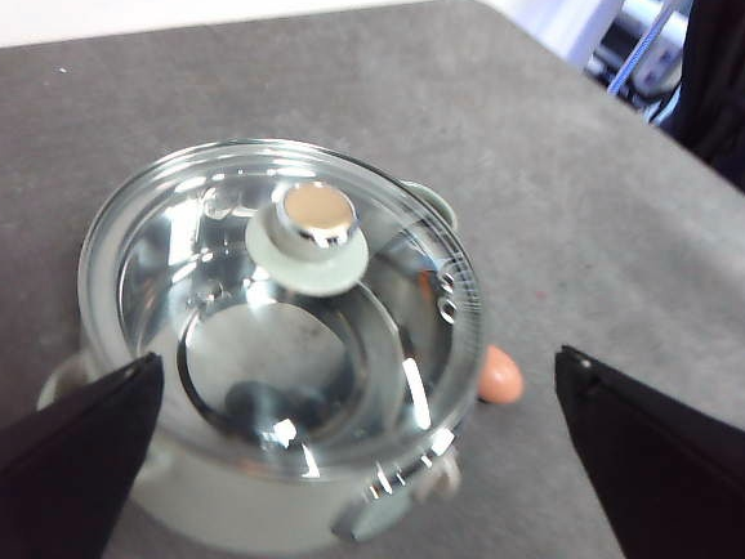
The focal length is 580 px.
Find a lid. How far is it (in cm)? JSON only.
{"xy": [286, 358], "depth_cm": 46.3}
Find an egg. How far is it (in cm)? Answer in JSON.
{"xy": [500, 379], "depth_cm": 47.9}
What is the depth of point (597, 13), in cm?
147.8
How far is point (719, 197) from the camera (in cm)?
82.1
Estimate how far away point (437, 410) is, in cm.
33.3
